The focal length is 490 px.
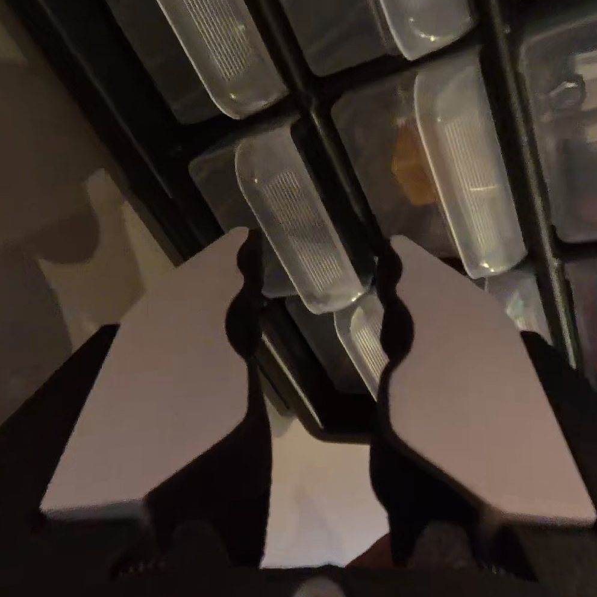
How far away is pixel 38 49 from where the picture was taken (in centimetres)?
13.0

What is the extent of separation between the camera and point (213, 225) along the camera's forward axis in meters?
0.153

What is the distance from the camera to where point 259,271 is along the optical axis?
0.122 meters

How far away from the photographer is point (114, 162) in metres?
0.147

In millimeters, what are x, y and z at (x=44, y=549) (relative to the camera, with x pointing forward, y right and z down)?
(61, -30, 29)

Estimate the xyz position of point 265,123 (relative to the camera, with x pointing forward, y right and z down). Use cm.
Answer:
(12.9, -0.8, -4.8)

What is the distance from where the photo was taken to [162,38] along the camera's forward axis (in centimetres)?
12.5

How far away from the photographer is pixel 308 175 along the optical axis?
0.422 feet

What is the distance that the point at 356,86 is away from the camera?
11.4 cm

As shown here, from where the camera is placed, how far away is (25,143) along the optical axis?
12.6cm

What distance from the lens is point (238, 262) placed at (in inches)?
4.36
